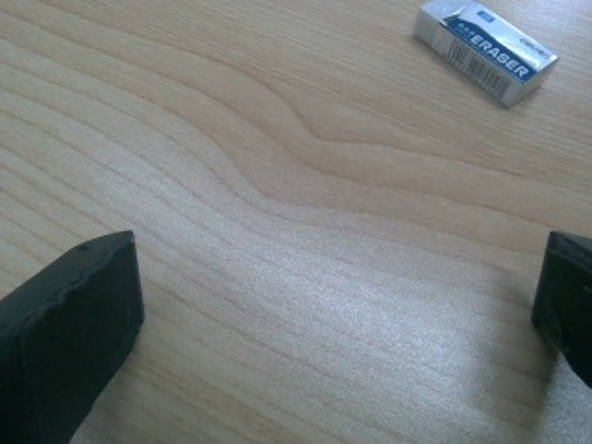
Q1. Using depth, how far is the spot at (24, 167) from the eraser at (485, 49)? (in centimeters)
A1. Around 14.1cm.

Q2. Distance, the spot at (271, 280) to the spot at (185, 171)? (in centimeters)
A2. Just about 4.1cm.

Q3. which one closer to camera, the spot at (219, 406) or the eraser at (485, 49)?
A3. Closer: the spot at (219, 406)

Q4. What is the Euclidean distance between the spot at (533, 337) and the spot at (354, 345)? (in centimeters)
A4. That's roughly 4.2cm.

